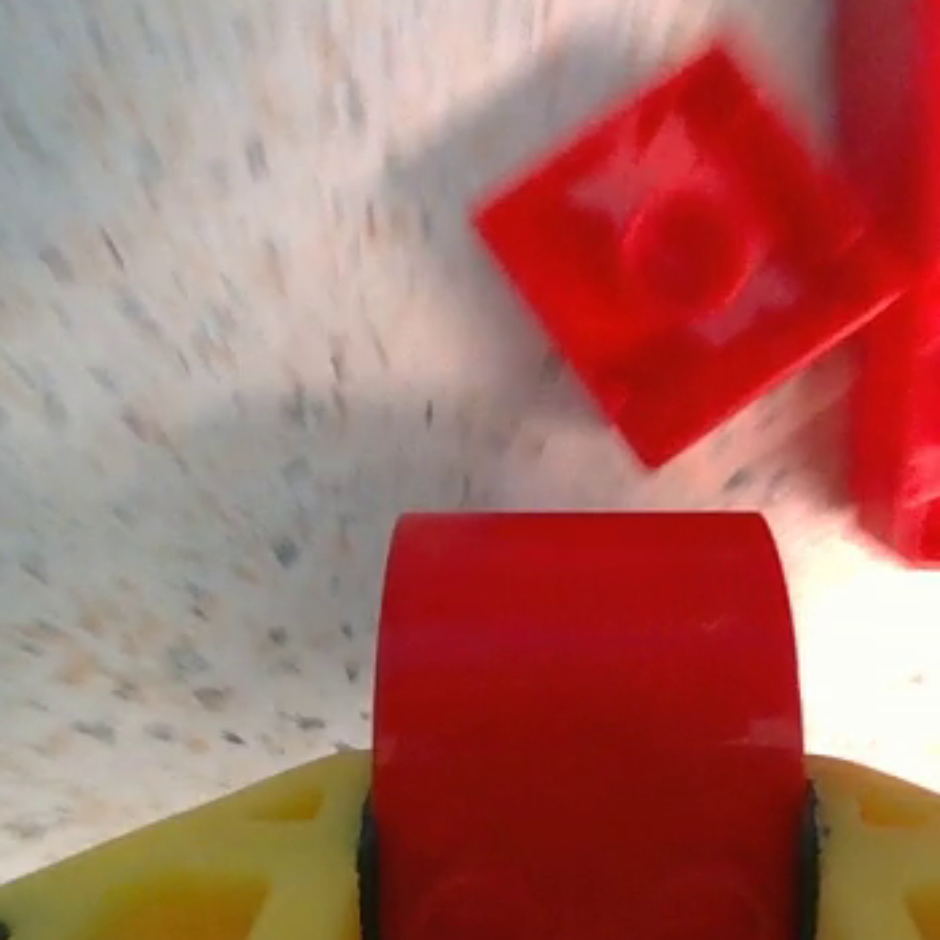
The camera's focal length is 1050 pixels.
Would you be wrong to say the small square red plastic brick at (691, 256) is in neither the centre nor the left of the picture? no
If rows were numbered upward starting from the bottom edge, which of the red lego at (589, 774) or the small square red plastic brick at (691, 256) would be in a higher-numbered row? the small square red plastic brick
